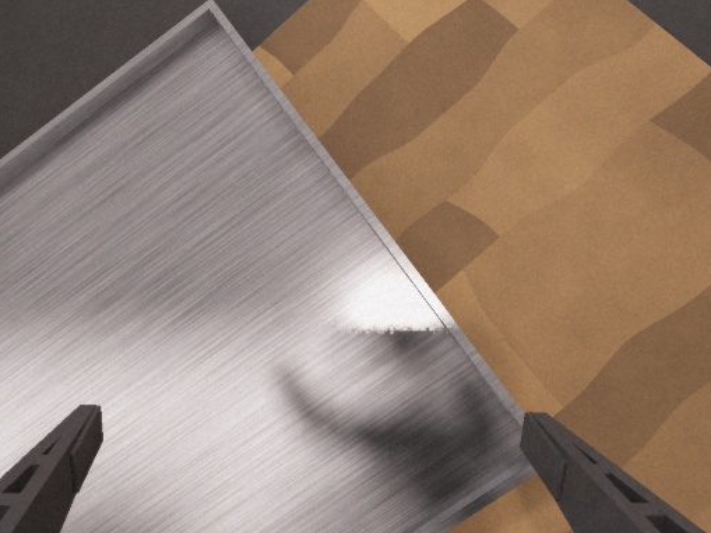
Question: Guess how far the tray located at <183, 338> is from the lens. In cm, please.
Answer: 23.8 centimetres

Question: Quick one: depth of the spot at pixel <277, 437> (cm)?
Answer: 23.1 centimetres

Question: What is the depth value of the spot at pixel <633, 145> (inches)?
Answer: 9.4 inches

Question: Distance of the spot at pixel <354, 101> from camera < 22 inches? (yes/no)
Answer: Yes

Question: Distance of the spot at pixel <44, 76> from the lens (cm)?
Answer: 26.1 centimetres

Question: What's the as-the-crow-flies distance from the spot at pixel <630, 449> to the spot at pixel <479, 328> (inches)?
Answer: 2.5 inches

